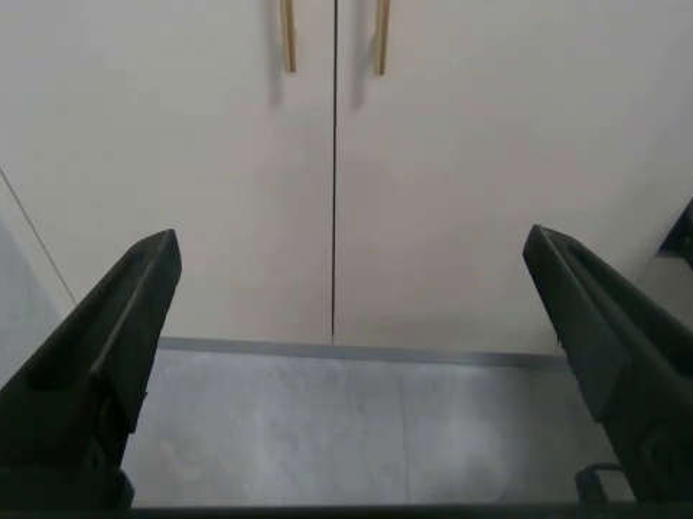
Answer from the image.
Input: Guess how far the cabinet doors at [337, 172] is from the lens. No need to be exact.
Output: about 20 in
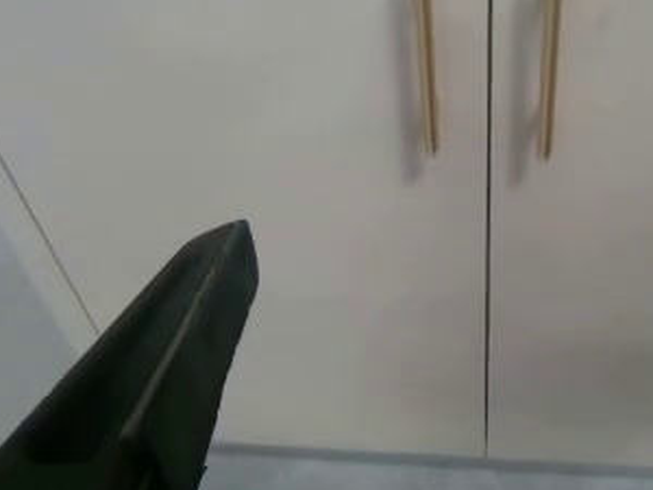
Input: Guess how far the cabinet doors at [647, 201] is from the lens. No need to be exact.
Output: about 20 in
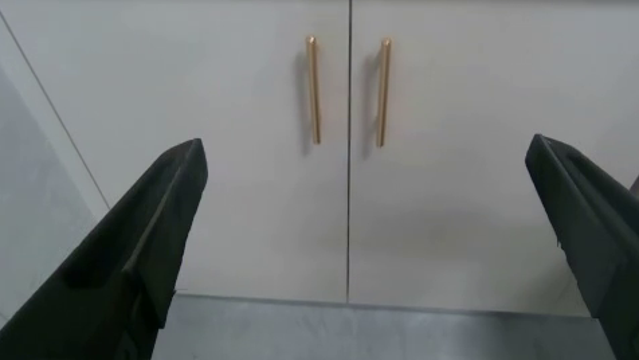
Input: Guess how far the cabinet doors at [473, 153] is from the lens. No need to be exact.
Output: about 22 in
